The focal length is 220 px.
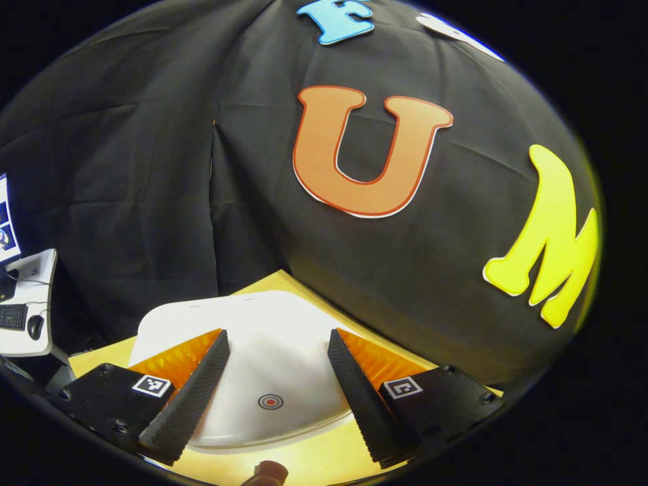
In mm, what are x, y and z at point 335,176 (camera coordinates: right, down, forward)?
(24, -134, 368)

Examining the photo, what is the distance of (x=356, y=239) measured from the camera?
0.39m

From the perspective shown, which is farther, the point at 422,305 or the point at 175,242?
the point at 175,242

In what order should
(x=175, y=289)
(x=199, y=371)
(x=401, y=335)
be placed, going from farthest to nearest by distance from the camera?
(x=175, y=289)
(x=401, y=335)
(x=199, y=371)

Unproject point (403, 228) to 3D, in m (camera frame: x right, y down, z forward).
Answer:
(0.132, -0.027, 0.339)

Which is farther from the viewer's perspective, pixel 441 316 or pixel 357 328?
pixel 357 328

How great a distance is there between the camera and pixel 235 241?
60.8cm

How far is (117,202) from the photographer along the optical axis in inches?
15.11

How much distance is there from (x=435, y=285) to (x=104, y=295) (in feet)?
3.24

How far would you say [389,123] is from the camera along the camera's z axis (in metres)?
0.30

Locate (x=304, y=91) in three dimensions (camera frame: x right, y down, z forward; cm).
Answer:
(-2.2, -35.8, 34.4)

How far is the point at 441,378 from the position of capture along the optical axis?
68 millimetres

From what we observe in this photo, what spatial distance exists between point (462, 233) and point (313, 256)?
0.985 ft

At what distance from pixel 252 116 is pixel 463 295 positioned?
23.88 inches

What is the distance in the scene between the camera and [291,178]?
0.42 meters

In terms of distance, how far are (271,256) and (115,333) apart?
2.772 ft

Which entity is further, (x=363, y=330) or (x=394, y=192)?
(x=363, y=330)

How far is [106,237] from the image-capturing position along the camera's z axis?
1.308ft

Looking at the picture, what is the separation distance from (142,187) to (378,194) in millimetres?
594

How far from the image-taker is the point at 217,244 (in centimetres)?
62.8

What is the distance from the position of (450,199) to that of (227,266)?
25.93 inches

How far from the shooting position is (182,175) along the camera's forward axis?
0.48 m

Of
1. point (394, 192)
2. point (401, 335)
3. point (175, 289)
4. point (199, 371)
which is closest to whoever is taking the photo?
point (199, 371)
